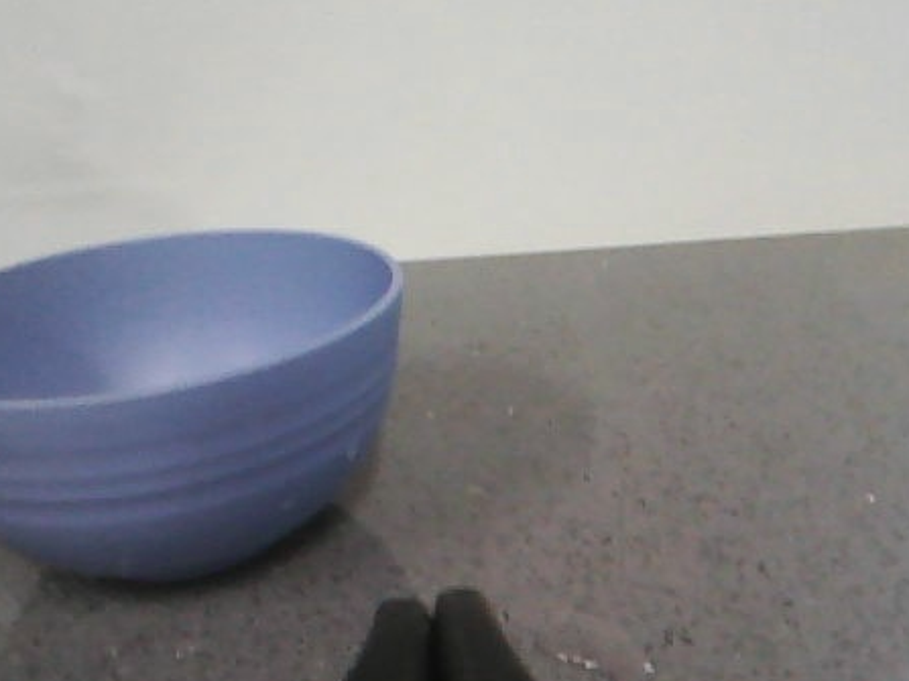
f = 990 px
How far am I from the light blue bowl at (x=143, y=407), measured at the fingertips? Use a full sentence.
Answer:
The separation between the fingertips and the light blue bowl measures 129 mm.
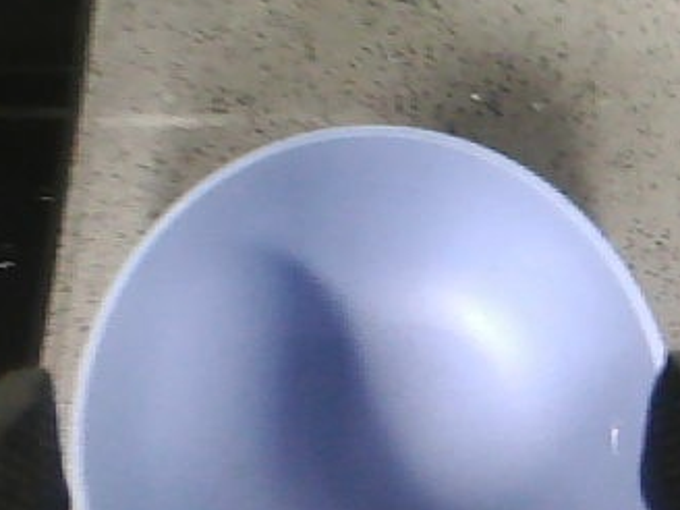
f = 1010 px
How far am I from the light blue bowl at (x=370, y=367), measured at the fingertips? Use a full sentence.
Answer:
The separation between the fingertips and the light blue bowl measures 203 mm.
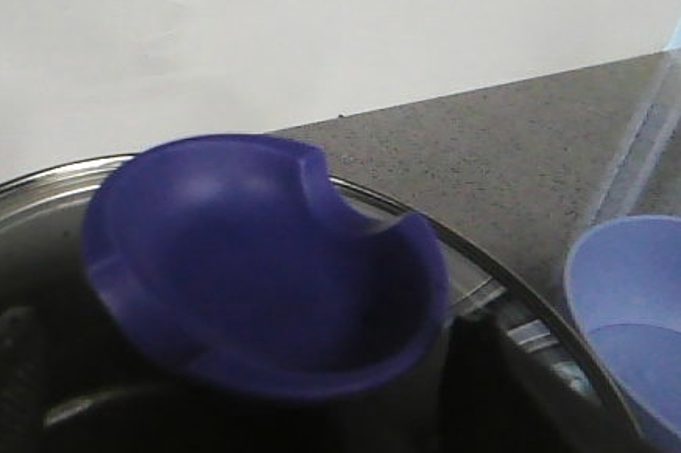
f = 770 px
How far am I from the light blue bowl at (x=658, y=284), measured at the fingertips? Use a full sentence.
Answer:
The separation between the fingertips and the light blue bowl at (x=658, y=284) measures 329 mm.
